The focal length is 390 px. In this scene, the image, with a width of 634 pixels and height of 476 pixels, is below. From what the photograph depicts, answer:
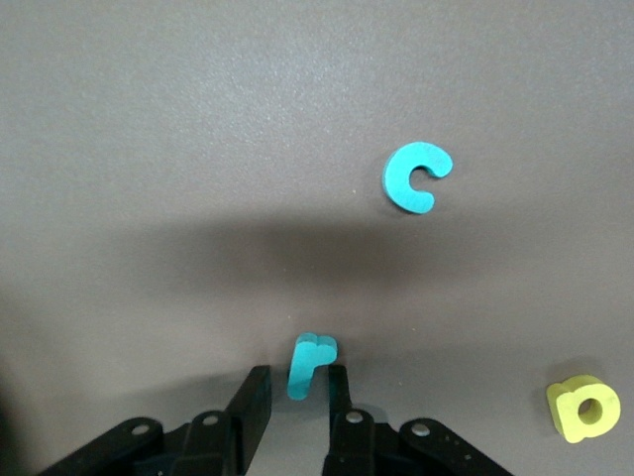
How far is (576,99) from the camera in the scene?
0.14 m

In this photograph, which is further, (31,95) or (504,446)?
(504,446)

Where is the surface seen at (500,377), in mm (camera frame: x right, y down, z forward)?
(75, 56, 158)

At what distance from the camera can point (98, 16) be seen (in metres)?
0.13

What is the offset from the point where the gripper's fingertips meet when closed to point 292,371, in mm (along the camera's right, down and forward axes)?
(0, -13, -18)

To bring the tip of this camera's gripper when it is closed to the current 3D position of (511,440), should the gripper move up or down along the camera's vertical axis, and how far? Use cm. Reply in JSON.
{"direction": "down", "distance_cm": 2.3}

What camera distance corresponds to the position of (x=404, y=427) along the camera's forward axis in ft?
0.36

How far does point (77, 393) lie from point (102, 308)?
0.124ft

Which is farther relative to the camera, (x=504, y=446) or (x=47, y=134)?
(x=504, y=446)

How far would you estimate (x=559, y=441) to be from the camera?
0.17m

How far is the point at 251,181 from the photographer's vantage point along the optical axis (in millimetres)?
141

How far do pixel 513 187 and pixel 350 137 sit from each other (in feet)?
0.21

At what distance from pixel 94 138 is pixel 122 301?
2.43 inches

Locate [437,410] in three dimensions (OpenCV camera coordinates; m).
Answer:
(0.049, 0.070, 0.160)

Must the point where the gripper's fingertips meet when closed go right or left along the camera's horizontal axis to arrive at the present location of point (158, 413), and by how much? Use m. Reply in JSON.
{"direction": "left", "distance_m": 0.056}

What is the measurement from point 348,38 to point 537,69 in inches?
2.73

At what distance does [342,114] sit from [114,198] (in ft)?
0.29

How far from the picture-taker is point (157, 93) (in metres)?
0.14

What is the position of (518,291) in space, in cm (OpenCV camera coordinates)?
(7.9, 1.9, 15.2)

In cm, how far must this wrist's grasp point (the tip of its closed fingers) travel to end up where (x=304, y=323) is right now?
3.3

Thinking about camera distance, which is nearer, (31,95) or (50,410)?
(31,95)

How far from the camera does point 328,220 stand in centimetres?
14.5

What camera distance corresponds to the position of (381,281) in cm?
14.9

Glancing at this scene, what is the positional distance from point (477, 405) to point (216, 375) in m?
0.11

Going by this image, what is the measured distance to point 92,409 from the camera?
0.509ft
